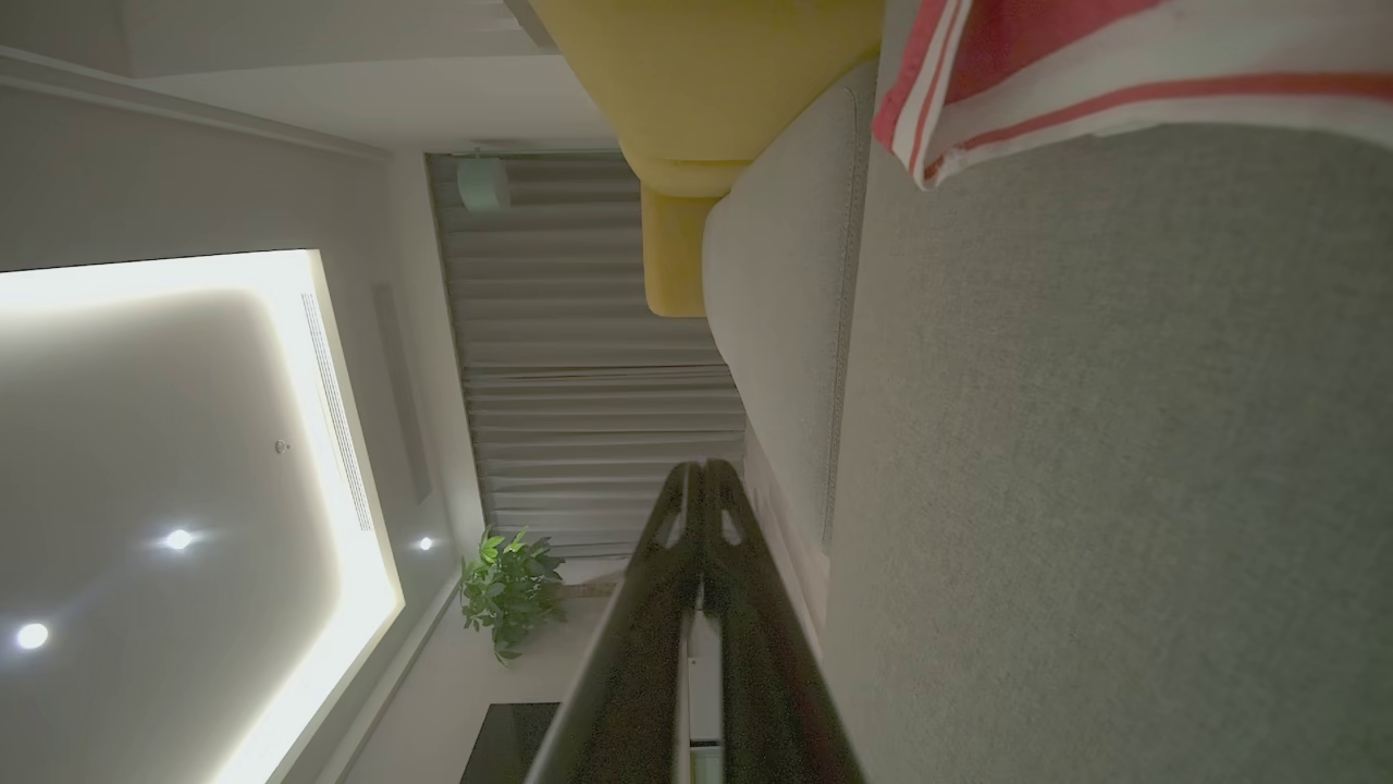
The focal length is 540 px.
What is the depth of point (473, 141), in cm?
284.8
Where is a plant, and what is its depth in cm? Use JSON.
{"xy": [509, 580], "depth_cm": 331.7}
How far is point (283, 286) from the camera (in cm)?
251.9
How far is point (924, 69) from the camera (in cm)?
14.8
